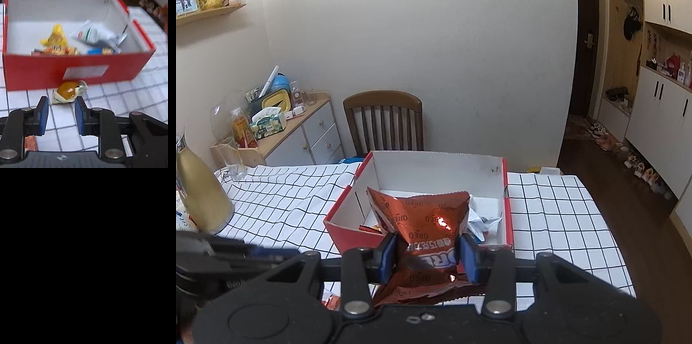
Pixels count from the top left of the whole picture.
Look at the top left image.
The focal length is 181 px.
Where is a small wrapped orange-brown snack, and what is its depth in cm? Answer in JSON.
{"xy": [68, 90], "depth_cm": 30.2}
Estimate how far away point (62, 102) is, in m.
0.311
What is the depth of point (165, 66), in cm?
45.0
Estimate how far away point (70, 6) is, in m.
0.444
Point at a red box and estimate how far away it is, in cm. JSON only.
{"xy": [39, 68], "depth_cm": 27.4}
